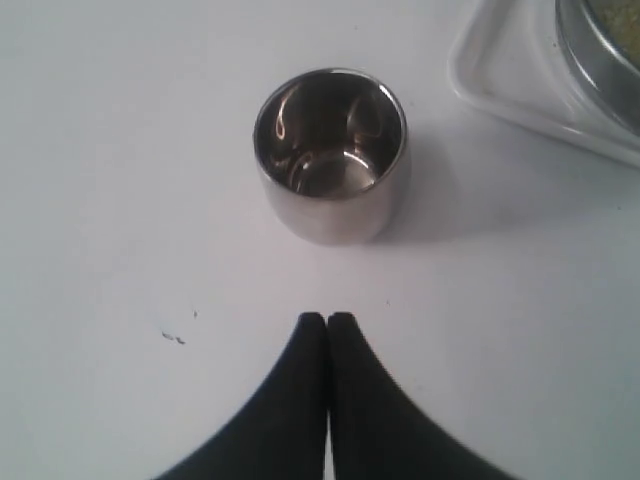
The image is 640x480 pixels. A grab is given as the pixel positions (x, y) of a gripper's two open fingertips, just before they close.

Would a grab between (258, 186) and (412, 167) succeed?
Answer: Yes

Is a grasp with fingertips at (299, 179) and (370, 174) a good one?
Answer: No

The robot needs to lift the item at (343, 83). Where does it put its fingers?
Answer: [[247, 183], [423, 162]]

